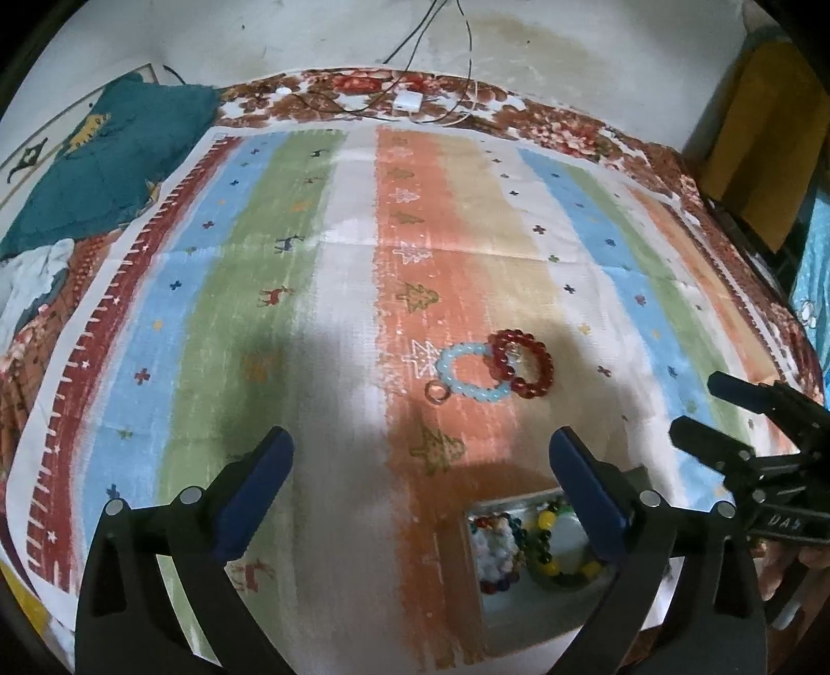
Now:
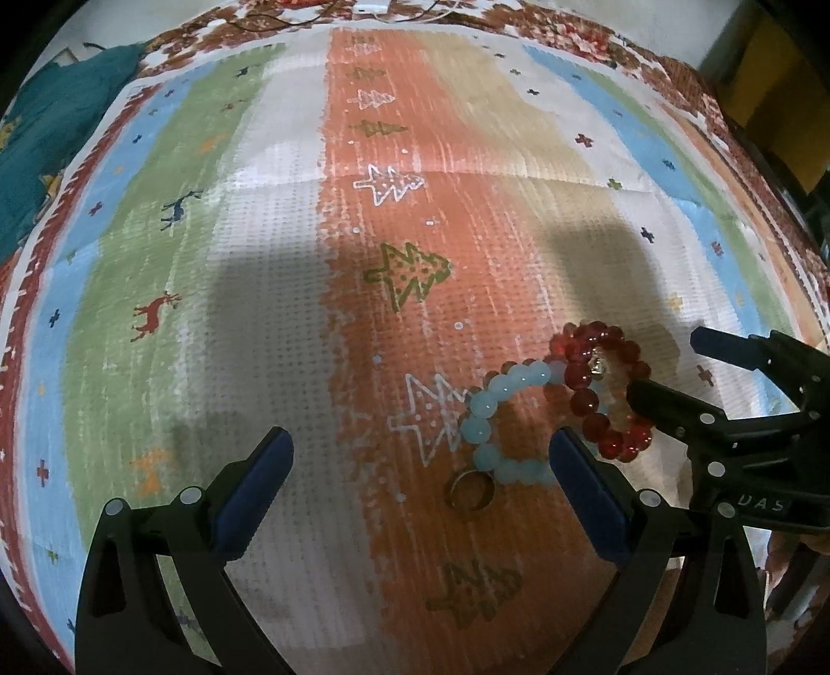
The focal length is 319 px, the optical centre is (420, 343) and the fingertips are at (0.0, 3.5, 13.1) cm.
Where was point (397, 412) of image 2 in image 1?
[406, 354]
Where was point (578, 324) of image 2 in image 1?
[505, 330]
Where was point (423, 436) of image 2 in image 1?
[417, 365]
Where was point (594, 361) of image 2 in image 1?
[512, 348]
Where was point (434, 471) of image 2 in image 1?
[421, 381]
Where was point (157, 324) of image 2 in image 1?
[278, 301]
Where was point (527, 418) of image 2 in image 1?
[470, 366]
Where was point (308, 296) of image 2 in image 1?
[368, 301]
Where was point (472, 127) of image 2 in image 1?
[463, 221]
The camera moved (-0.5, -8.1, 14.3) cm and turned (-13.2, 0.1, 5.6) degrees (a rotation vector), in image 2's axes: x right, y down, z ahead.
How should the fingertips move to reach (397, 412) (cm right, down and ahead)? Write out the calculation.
Match in image 1: (406, 354)
Lens distortion: small
With the camera's turn undone = (406, 354) rotated by (13.2, -0.1, -5.6) degrees = (403, 281)
Shift in y = 281 - 412 = -131 px
Pixels from centre = 281 - 343 = -62 px
Depth = (focal length * move down - pixels from centre * move ahead) / shift = (319 * (-8.1) - (-62) * 14.3) / (-131) = (-2583.9 - (-886.6)) / (-131) = -1697.3 / (-131) = 13.0 cm
Right of the camera = (x - centre x) * depth / focal length = (397 - 420) * 13.0 / 319 = -0.9 cm
Down from the camera = (y - centre y) * depth / focal length = (412 - 343) * 13.0 / 319 = 2.8 cm
Offset = (right, down, depth) - fingertips = (-0.9, 2.8, 13.0) - (0.0, 3.5, 13.1) = (-0.9, -0.7, -0.1) cm
Between the fingers? yes
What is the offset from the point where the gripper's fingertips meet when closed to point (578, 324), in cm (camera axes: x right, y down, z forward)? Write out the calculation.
Match in image 1: (505, 330)
Lens distortion: small
With the camera's turn undone = (505, 330) rotated by (13.2, -0.1, -5.6) degrees = (502, 246)
Shift in y = 246 - 324 = -78 px
Pixels from centre = 246 - 343 = -97 px
Depth = (focal length * move down - pixels from centre * move ahead) / shift = (319 * (-8.1) - (-97) * 14.3) / (-78) = (-2583.9 - (-1387.1)) / (-78) = -1196.8 / (-78) = 15.3 cm
Right of the camera: about 8.3 cm
Down from the camera: about -1.0 cm
Offset = (right, down, depth) - fingertips = (8.3, -1.0, 15.3) - (0.0, 3.5, 13.1) = (8.3, -4.5, 2.2) cm
Between the fingers? no
